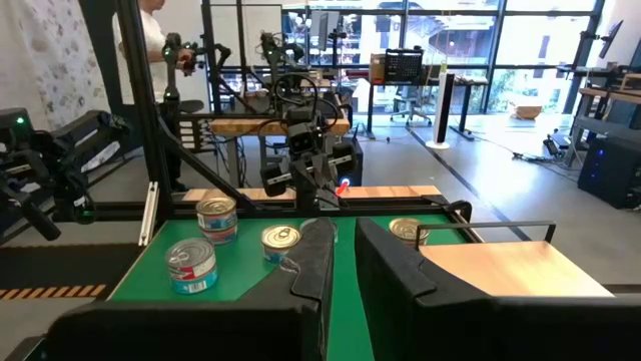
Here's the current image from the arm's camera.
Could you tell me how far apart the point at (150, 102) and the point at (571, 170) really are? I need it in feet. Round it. 13 ft
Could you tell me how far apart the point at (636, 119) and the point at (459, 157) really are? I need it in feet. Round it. 5 ft
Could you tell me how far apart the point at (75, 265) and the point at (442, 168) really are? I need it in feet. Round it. 10 ft
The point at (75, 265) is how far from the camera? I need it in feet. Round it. 2 ft
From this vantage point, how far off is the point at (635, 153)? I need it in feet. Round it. 8 ft
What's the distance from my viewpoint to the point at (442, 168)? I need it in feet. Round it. 11 ft
